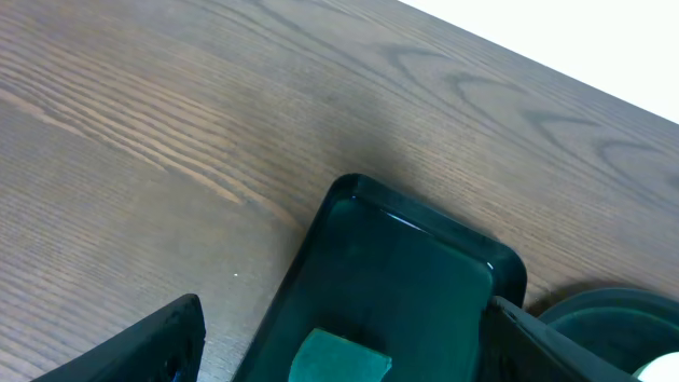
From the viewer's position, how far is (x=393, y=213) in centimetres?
33.2

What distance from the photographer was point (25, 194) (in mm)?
290

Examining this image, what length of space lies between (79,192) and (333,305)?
237 millimetres

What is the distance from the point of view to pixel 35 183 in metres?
0.294

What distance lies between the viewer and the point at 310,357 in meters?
0.251

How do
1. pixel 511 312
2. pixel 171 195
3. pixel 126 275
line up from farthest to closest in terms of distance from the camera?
pixel 171 195
pixel 126 275
pixel 511 312

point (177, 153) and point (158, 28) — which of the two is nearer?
point (177, 153)

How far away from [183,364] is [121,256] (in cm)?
24.3

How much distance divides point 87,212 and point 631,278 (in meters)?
0.526

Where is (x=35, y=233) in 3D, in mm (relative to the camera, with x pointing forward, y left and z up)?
(280, 244, -34)

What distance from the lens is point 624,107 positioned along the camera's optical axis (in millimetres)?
462

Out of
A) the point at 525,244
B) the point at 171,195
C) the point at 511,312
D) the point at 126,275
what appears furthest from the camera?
the point at 525,244

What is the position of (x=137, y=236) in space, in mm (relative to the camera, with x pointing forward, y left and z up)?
(292, 169, -38)

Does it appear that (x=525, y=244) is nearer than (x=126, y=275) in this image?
No

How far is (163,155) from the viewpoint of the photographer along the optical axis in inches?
12.75

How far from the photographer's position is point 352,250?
1.040ft

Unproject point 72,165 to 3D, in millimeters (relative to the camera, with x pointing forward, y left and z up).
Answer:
(306, 234, 22)

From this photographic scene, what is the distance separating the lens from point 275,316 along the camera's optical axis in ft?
0.929

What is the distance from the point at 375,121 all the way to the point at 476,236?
0.521ft

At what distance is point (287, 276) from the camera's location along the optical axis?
0.294 meters

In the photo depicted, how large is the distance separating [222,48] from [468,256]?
1.108ft

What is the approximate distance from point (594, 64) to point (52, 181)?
60.6 cm

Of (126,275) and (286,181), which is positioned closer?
(126,275)
